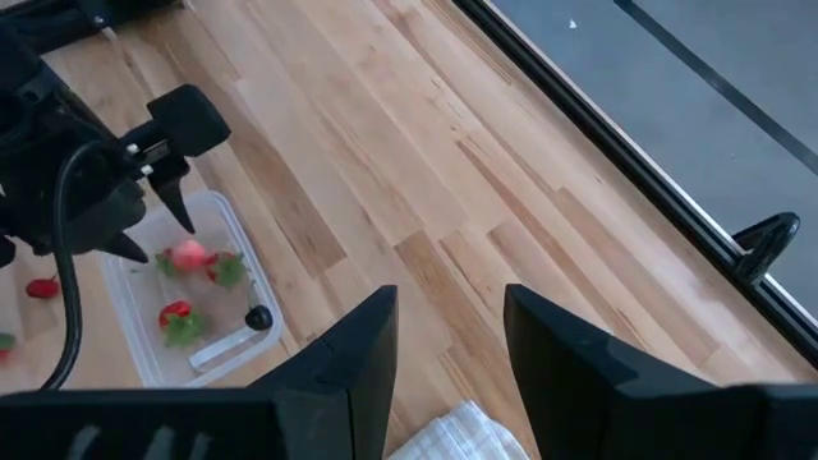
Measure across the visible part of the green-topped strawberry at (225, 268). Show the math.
Physical span ≈ 3.7 cm
Opposite edges: (221, 251), (229, 286)
Apparent span = sqrt((229 - 221)^2 + (286 - 251)^2) = 36 px
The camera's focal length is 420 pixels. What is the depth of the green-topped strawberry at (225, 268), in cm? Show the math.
Distance from the camera = focal length * physical span / apparent span = 420 * 3.7 / 36 = 43.2 cm
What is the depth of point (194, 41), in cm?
55.0
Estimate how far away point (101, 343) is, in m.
0.402
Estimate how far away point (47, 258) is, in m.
0.432
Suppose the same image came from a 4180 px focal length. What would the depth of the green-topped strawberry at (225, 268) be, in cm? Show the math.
Distance from the camera = focal length * physical span / apparent span = 4180 * 3.7 / 36 = 429.6 cm
